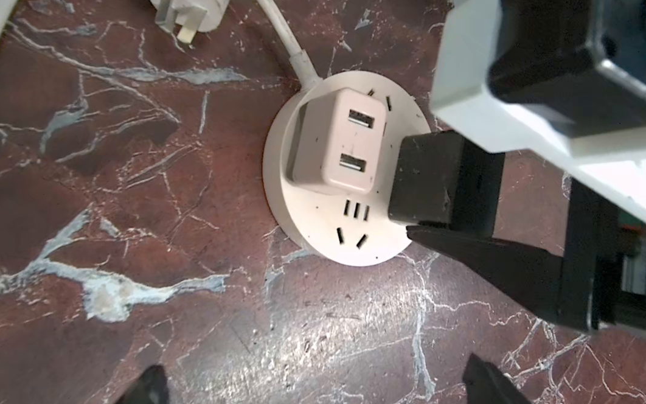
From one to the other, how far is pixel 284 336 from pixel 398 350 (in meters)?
0.080

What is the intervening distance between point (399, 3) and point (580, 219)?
0.185 metres

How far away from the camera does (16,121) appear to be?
0.178 meters

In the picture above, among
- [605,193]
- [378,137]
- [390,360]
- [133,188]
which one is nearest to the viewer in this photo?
[605,193]

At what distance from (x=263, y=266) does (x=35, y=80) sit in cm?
14.0

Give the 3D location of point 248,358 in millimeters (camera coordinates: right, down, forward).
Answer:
(-40, 77, 231)

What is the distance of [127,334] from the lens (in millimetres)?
205

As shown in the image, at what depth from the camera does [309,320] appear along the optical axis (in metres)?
0.246

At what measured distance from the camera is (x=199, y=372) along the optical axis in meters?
0.220

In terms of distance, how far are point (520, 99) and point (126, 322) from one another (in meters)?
0.195

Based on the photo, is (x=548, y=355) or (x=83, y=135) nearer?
(x=83, y=135)

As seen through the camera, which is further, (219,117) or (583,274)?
(219,117)

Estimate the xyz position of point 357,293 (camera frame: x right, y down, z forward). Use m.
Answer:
(0.021, 0.051, 0.259)

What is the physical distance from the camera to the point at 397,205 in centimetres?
22.4

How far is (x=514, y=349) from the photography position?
1.052 ft

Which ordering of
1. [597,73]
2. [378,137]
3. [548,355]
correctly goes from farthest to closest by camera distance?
[548,355] > [378,137] > [597,73]

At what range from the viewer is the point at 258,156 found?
22.7cm

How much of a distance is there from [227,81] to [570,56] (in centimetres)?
17.8

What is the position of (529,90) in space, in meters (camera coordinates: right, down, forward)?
(0.043, -0.022, 0.084)

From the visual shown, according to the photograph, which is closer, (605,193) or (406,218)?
(605,193)

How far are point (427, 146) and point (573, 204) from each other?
0.274 feet

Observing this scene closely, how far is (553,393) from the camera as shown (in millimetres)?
341

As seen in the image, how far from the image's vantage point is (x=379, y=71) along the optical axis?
0.849ft
